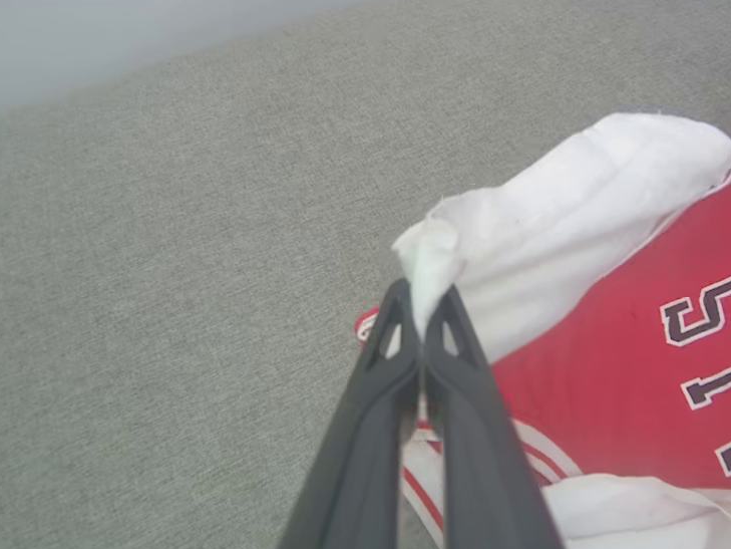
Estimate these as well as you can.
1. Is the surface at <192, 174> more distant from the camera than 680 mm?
No.
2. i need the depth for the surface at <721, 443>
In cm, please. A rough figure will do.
Approx. 21 cm.
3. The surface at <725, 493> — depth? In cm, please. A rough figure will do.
Approx. 20 cm.
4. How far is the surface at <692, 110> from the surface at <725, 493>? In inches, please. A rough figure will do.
Approx. 9 in.
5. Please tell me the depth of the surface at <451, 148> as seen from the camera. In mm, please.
Approx. 305 mm.
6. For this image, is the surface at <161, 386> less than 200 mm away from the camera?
No.
